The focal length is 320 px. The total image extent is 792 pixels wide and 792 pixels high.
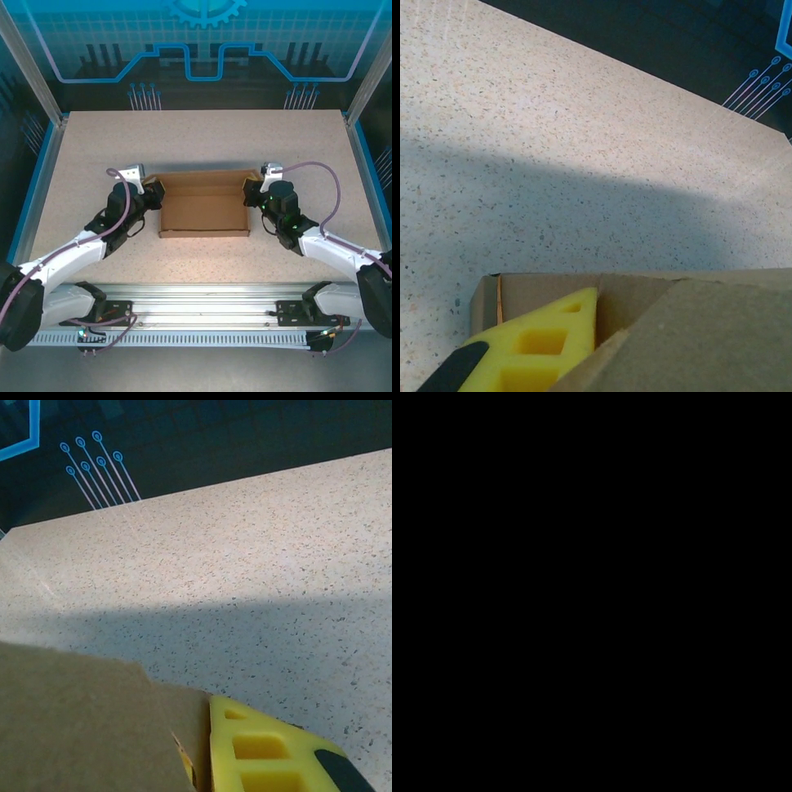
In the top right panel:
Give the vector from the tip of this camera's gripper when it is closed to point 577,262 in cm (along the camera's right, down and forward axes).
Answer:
(-2.2, 2.5, 19.3)

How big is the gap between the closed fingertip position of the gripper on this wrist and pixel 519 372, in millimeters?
40

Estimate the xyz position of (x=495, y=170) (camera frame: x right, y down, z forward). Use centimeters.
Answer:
(-9.2, -2.4, 29.7)

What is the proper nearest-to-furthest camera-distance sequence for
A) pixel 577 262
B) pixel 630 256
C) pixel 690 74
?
pixel 577 262
pixel 630 256
pixel 690 74

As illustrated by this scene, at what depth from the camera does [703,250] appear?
1.237 ft

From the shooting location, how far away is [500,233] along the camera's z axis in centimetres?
26.6

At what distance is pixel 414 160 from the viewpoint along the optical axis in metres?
0.264

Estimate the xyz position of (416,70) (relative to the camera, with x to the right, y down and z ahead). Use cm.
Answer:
(-17.5, -12.2, 31.5)

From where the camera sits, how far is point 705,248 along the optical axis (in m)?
0.381

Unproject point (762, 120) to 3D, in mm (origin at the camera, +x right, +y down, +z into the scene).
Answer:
(385, -175, 715)

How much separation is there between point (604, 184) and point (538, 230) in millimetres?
103

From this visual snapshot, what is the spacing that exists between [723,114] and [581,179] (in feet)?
1.416

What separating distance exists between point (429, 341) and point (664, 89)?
50.9cm

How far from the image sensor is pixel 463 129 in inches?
12.00

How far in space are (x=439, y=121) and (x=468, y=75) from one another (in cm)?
8.0

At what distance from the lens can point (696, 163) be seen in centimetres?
47.9

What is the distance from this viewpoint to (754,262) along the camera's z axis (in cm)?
41.4

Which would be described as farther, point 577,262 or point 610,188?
point 610,188

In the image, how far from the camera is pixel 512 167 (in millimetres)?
309

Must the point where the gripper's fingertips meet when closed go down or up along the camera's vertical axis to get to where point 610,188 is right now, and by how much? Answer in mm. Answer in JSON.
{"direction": "up", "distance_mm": 43}

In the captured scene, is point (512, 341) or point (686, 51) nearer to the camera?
point (512, 341)

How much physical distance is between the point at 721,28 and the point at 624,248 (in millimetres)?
421

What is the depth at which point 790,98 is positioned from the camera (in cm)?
67.1

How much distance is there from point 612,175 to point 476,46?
0.722ft

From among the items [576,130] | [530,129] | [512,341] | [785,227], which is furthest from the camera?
[785,227]

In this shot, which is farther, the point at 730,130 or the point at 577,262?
the point at 730,130

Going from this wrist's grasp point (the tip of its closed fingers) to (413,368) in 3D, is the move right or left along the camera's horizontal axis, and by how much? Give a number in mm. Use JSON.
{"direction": "left", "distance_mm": 114}
